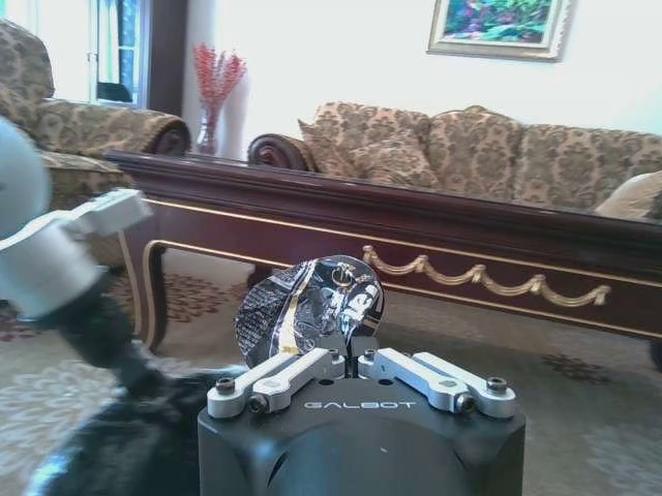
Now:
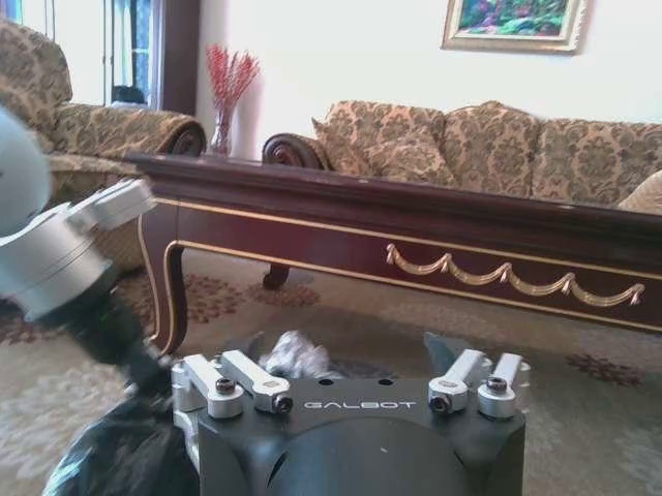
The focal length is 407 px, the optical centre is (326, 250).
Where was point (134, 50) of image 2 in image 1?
[121, 47]
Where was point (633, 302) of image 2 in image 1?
[598, 302]
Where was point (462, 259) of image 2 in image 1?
[438, 261]
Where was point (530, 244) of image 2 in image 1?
[501, 246]
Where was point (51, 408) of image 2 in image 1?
[27, 406]
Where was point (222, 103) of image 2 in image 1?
[209, 103]
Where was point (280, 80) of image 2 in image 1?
[268, 80]
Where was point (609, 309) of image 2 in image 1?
[575, 309]
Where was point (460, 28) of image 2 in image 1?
[445, 33]
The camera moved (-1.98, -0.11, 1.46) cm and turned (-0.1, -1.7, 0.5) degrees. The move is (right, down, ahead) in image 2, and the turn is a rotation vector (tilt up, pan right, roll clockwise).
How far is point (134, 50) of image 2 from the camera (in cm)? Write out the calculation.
Match in image 1: (121, 47)
Lens distortion: small
Corrected for the turn = (121, 47) rotated by (0.1, 1.7, -0.5) degrees = (134, 51)
Parallax in y = 51 - 50 = 1 px, too small to triangulate
Depth by eye ≈ 289.6 cm
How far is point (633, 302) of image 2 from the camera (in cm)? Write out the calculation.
Match in image 1: (598, 302)
Lens distortion: small
Corrected for the turn = (598, 302) rotated by (0.1, 1.7, -0.5) degrees = (616, 300)
Parallax in x = 616 - 633 = -17 px
Pixels from centre = 616 - 326 = 290 px
Depth = (focal length * move right - pixels from centre * move ahead) / parallax = (407 * (-1.98) - 290 * 1.46) / (-17) = (-805.86 - 423.4) / (-17) = -1229.26 / (-17) = 72.3 cm
